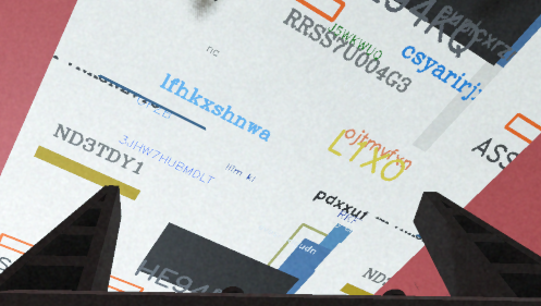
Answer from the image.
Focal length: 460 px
The range from the camera to the spot at pixel (400, 27) is 7.8 inches.
Between the spot at pixel (432, 31) and the spot at pixel (538, 120), the one more in the foreground is the spot at pixel (432, 31).
When the spot at pixel (28, 82) and the spot at pixel (389, 145) are compared by camera distance, the farther is the spot at pixel (389, 145).
The depth of the spot at pixel (187, 171) is 8.7 inches.
